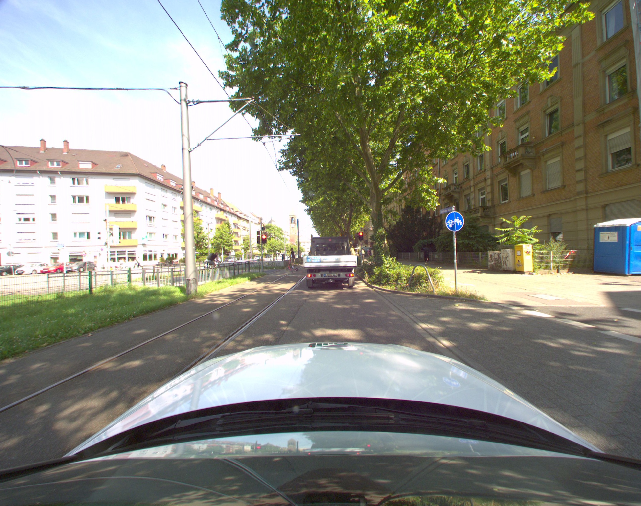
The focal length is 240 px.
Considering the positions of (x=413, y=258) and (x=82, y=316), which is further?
(x=413, y=258)

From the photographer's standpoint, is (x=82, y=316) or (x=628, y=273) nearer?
(x=82, y=316)

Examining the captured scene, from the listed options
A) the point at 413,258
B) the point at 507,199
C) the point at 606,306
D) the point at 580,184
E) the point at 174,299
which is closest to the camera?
the point at 606,306

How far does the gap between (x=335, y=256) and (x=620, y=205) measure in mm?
15199

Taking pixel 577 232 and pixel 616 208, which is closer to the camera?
pixel 616 208

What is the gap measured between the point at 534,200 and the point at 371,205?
12.8 metres

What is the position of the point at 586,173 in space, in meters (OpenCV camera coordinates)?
(15.16, -4.46, 13.88)

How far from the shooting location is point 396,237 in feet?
98.8

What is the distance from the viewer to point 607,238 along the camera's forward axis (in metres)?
10.0

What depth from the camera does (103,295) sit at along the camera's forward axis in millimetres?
8721

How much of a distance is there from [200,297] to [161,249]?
44.9 m

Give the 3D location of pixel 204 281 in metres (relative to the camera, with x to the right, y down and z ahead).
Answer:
(-5.73, 1.38, 11.38)

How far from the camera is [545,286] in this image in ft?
26.7

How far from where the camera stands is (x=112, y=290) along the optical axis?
31.5 ft

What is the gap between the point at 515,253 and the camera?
36.9ft

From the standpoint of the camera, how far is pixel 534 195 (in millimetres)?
17606

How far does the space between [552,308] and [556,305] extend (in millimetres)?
665

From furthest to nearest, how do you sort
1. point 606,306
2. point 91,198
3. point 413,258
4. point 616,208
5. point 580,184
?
point 91,198, point 413,258, point 580,184, point 616,208, point 606,306

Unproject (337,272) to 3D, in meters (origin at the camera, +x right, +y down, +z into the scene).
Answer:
(0.52, 0.88, 10.38)

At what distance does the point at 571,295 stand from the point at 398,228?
76.3ft

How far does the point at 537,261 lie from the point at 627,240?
11.0ft

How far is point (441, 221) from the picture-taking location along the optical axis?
94.1 ft

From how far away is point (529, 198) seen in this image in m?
18.1
